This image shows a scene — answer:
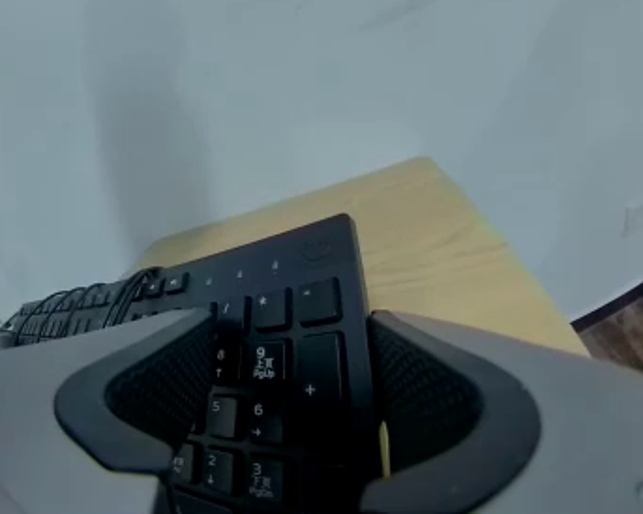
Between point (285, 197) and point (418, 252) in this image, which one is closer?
point (418, 252)

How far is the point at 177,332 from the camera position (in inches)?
3.64

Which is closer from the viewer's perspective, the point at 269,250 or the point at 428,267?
the point at 269,250

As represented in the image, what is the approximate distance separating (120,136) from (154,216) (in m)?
0.17

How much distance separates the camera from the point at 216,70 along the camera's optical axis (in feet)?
1.17

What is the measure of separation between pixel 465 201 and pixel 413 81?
0.21m

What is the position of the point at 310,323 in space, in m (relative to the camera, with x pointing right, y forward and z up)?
(-0.004, 0.114, -0.026)

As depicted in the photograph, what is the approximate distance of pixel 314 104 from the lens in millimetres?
390

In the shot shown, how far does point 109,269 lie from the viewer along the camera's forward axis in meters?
0.60

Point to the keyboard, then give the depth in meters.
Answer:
(282, 265), 0.123 meters

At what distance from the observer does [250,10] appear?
30.4cm

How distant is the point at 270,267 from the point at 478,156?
456mm

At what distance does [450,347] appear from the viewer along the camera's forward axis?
85 mm

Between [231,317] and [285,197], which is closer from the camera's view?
[231,317]

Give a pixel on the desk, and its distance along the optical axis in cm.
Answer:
(458,246), 26.0 cm

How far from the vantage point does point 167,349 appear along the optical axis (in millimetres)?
85

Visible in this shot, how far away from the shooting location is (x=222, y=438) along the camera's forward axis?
0.10 metres

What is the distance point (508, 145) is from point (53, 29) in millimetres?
891

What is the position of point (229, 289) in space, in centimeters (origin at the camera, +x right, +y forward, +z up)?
(-4.0, 12.5, -1.6)
